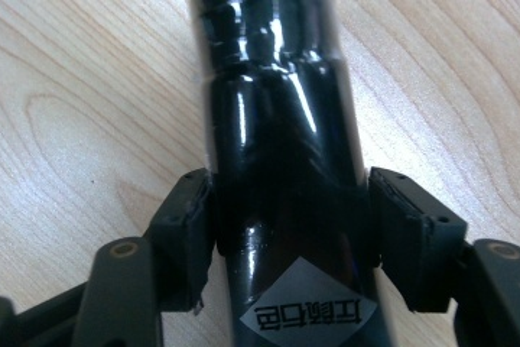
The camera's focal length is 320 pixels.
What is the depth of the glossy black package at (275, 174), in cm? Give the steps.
Real size: about 3.9 cm
Opposite edges: (213, 183), (361, 162)
Size in the image = sqrt((361 - 213)^2 + (183 - 162)^2) = 149 px
Distance from the camera = focal length * real size / size in the image = 320 * 3.9 / 149 = 8.4 cm
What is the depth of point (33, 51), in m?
0.11
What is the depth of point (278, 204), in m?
0.08
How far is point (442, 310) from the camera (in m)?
0.07
